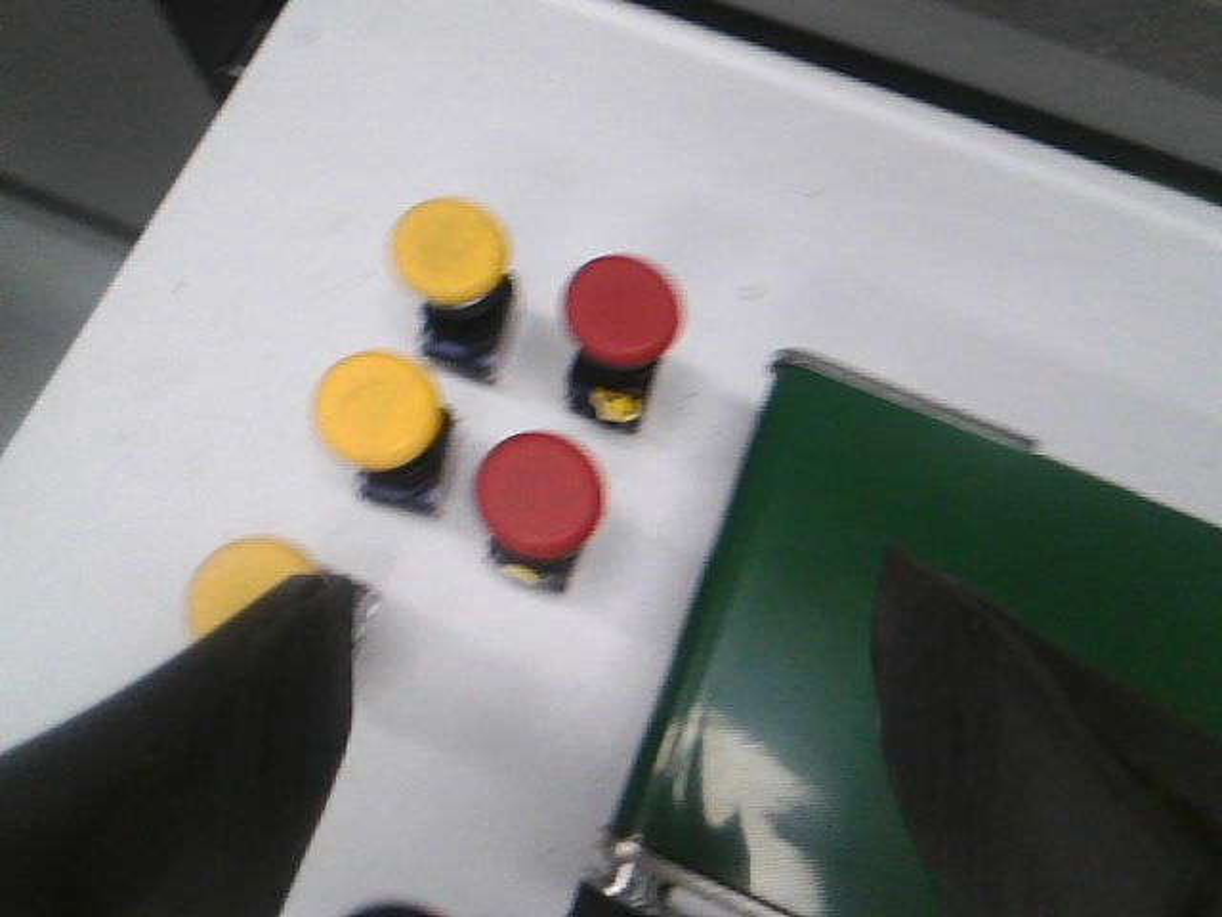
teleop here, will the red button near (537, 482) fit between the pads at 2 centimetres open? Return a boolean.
False
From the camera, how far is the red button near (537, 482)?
The distance from the camera to the red button near (537, 482) is 27.1 centimetres.
